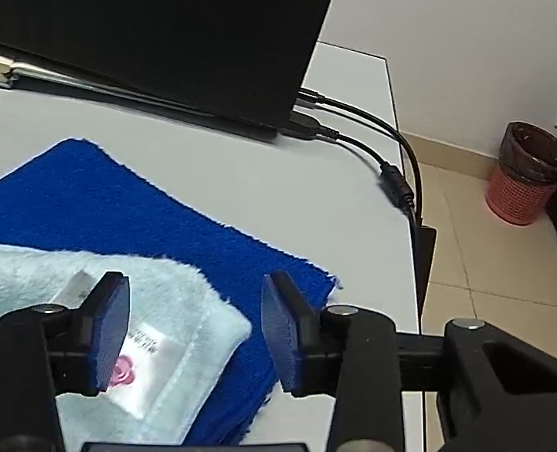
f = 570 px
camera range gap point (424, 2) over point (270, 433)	138.3 cm
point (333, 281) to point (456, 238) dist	150.4 cm
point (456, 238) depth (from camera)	168.8 cm
